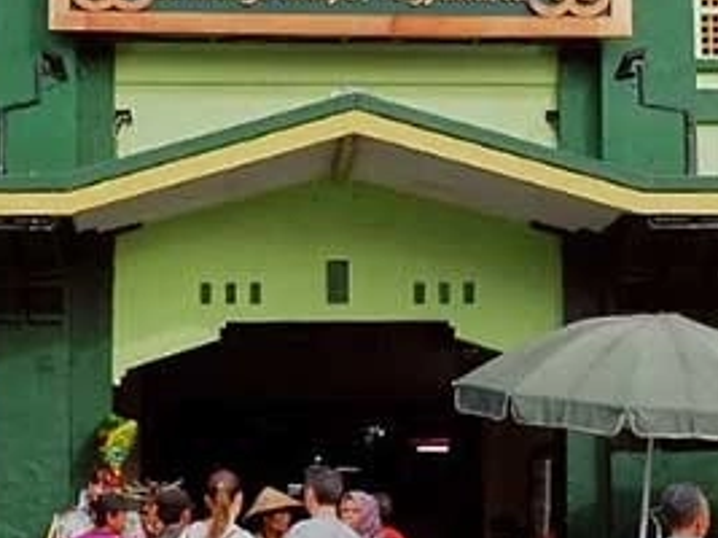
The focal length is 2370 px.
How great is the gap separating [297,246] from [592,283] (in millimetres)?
2068

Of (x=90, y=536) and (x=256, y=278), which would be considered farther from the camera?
(x=256, y=278)

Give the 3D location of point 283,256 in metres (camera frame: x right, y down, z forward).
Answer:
(-0.52, -0.08, 16.48)

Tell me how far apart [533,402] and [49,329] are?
442 cm

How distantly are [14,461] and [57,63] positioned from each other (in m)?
2.81

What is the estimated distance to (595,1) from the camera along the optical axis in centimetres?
1666

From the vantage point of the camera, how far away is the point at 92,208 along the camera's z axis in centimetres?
1487

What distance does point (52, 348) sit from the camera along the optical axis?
1613cm

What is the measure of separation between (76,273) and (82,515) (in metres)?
1.71

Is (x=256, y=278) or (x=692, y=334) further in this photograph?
(x=256, y=278)

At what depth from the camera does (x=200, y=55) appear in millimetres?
16864

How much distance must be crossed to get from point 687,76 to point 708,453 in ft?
8.85

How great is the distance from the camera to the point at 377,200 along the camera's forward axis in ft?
54.3

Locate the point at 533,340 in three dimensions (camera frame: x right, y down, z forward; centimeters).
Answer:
(110, 45, 1500)

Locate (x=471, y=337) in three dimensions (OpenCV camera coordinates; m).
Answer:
(0.78, 0.48, 16.55)

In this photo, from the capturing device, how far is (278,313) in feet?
53.9

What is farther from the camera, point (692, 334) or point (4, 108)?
point (4, 108)

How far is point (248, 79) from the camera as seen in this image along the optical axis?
55.3ft

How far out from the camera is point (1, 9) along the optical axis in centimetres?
1654

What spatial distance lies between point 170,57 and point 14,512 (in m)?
3.42

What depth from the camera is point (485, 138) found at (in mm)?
14925
